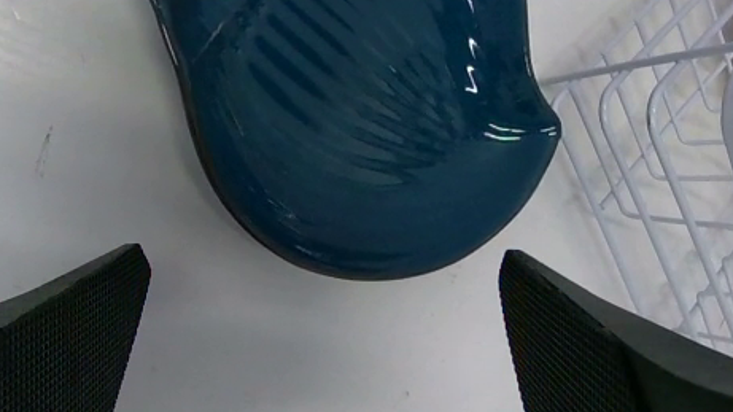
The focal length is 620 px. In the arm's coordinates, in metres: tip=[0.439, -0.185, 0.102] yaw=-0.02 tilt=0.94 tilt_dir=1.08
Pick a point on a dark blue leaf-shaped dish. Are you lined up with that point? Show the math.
Dark blue leaf-shaped dish: at (347, 37)
Spot straight below the gripper: (201, 216)
Gap right in the image ≈ 0.050 m
Gap up in the image ≈ 0.066 m
Image right, in the arm's axes = (cos(yaw), sin(yaw)) = (cos(-0.02), sin(-0.02)) = (1.000, -0.020)
Image up, in the arm's axes = (-sin(yaw), cos(yaw)) = (0.020, 1.000)
Move = gap right × image right + gap up × image up = 0.050 × (1.000, -0.020) + 0.066 × (0.020, 1.000) = (0.051, 0.065) m
Goal = tip + move = (0.439, -0.185) + (0.051, 0.065) = (0.490, -0.120) m
Distance to move = √(0.051² + 0.065²) = 0.083 m
Lined up (within 0.02 m)? 0.083 ≥ 0.02, so no
